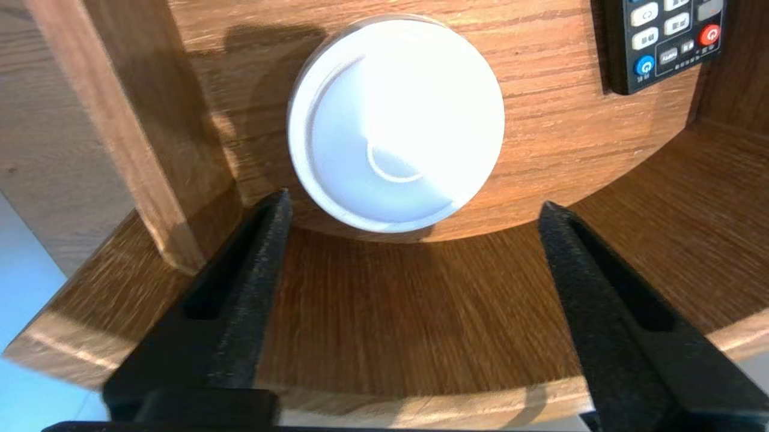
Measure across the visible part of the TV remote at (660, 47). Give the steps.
Physical span ~ 5.3 cm
Endpoints: (605, 47), (721, 47)
Span in pixels = 721 - 605 = 116 px
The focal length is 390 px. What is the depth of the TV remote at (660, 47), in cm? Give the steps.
Distance from the camera = focal length * physical span / span in pixels = 390 * 5.3 / 116 = 17.8 cm
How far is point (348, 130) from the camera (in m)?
0.14
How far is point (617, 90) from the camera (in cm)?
19.6
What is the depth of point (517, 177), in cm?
22.1
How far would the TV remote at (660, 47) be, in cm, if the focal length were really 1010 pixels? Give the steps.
Distance from the camera = focal length * physical span / span in pixels = 1010 * 5.3 / 116 = 46.1 cm
